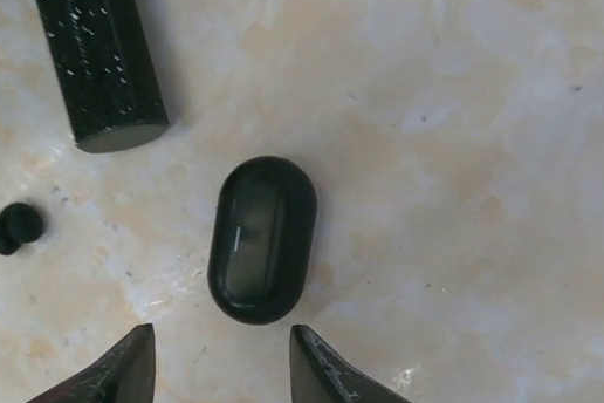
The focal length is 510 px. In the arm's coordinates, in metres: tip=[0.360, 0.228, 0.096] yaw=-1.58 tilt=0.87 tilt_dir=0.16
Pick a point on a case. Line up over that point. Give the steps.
Case: pixel (261, 238)
Spot straight below the gripper: (251, 319)
Error right in the picture ≈ 0.005 m
Error up in the picture ≈ 0.031 m
Picture right, in the arm's axes = (cos(yaw), sin(yaw)) = (cos(-1.58), sin(-1.58)) = (-0.009, -1.000)
Picture up, in the arm's axes = (-sin(yaw), cos(yaw)) = (1.000, -0.009)
Move = error right * picture right + error up * picture up = 0.005 * (-0.009, -1.000) + 0.031 * (1.000, -0.009) = (0.031, -0.005) m
New position = tip + move = (0.360, 0.228) + (0.031, -0.005) = (0.391, 0.223) m
Distance to move = sqrt(0.031^2 + (-0.005)^2) = 0.031 m
Lined up to begin with (within 0.02 m)? 0.031 >= 0.02, so no
